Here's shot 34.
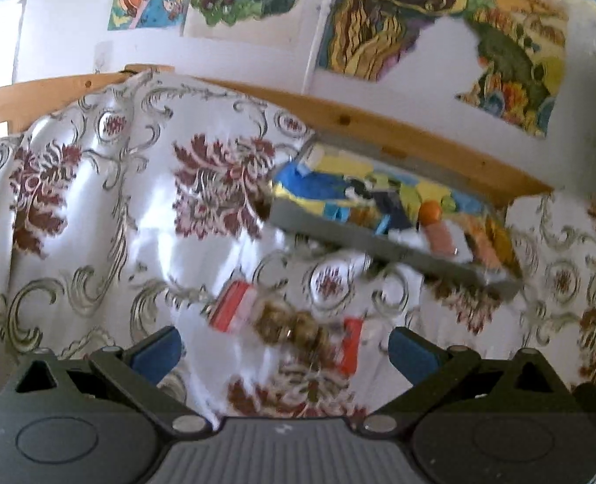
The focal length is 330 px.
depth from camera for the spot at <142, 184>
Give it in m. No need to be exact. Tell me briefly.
Somewhere near 0.31 m.

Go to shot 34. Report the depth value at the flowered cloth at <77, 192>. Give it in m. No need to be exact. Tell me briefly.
Roughly 0.29 m.

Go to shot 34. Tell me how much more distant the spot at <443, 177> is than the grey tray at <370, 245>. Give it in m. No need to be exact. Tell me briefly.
Depth difference is 0.19 m.

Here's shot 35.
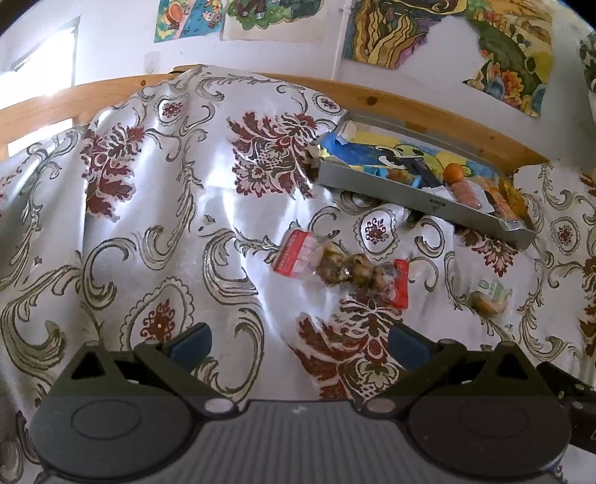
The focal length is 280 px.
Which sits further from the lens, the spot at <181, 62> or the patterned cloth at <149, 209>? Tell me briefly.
The spot at <181, 62>, by depth.

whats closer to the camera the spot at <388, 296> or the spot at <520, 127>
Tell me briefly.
The spot at <388, 296> is closer to the camera.

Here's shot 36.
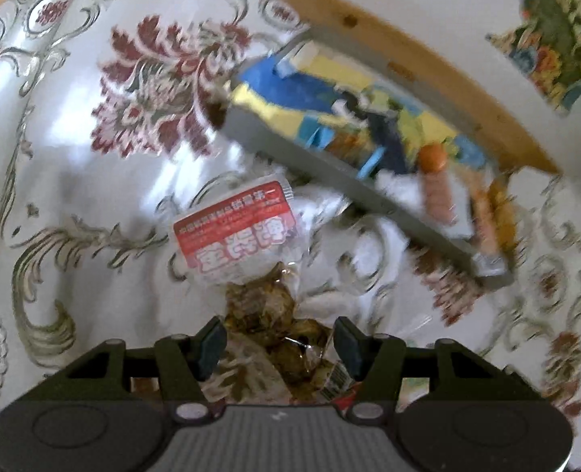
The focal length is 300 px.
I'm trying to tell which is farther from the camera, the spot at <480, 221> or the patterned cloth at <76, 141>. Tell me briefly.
The spot at <480, 221>, by depth.

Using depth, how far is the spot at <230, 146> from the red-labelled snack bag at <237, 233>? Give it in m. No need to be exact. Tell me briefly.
Looks like 0.16 m.

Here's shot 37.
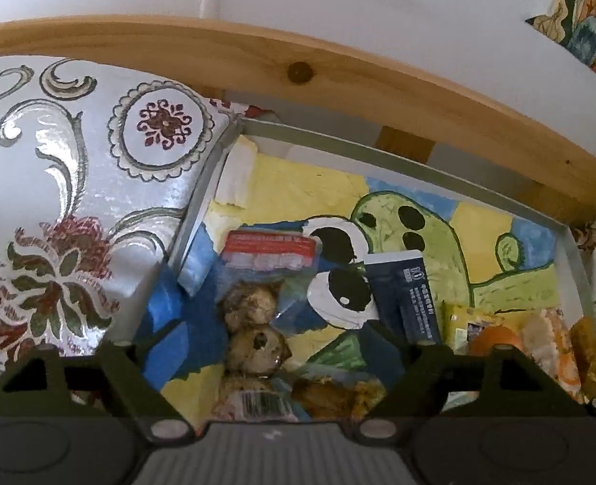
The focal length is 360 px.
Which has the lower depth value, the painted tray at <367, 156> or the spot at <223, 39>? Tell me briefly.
Looks like the spot at <223, 39>.

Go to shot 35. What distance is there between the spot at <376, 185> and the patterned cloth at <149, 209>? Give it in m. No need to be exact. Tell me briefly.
Just about 0.28 m.

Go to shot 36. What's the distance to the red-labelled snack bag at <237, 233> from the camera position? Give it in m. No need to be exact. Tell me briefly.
Its depth is about 0.14 m.

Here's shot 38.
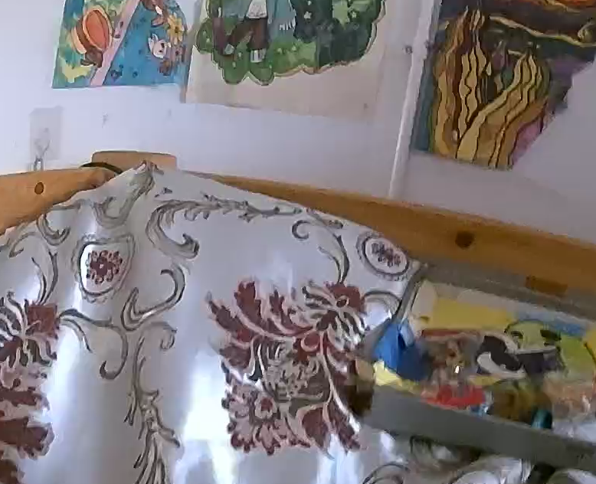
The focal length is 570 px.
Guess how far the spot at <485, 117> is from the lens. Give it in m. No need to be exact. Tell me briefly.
0.67 m or so.

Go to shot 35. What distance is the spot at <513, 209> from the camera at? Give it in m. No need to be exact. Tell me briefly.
About 0.34 m from the camera.

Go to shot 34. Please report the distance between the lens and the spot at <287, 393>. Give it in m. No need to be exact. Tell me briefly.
Its depth is about 0.26 m.

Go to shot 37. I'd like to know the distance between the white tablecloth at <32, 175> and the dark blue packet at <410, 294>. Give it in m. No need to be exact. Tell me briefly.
They're about 0.24 m apart.

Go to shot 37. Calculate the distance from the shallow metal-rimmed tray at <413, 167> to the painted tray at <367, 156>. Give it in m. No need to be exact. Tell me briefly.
That's roughly 0.04 m.

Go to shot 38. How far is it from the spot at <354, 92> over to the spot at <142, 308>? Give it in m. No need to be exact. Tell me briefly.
Roughly 0.43 m.

